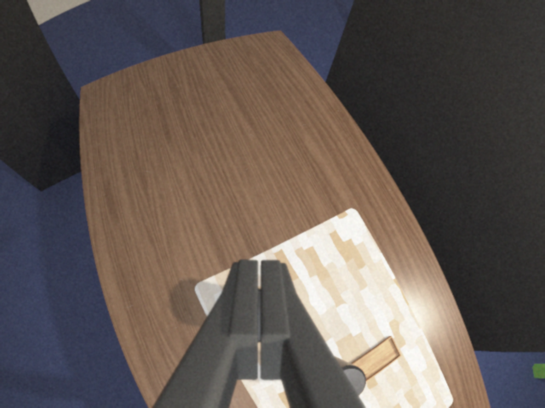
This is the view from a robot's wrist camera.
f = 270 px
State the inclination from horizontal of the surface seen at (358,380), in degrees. 0°
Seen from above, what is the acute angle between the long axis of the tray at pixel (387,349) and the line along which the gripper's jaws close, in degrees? 27°
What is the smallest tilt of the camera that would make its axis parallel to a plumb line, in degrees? 23°
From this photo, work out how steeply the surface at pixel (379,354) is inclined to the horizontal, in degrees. 1°
